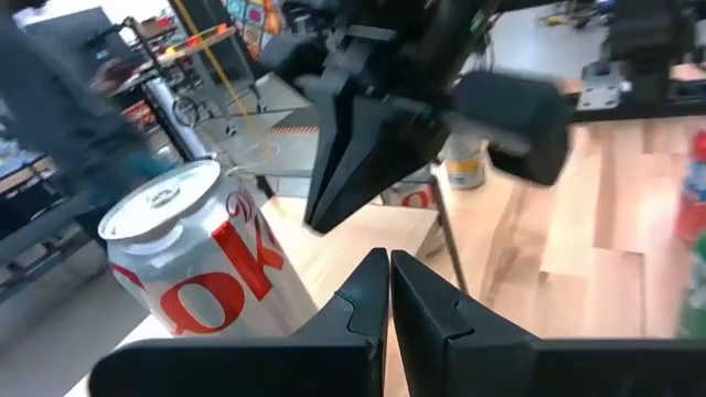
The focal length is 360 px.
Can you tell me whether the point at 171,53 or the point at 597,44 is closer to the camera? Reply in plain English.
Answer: Should be the point at 597,44.
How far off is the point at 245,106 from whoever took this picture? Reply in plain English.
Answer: Looks like 432 centimetres.
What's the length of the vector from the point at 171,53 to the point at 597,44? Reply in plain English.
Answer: The distance is about 375 centimetres.
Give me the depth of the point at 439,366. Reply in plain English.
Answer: Estimated at 6 centimetres.
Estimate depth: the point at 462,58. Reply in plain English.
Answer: 19 centimetres, roughly.
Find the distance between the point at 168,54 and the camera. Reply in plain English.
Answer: The point at 168,54 sits about 339 centimetres away.
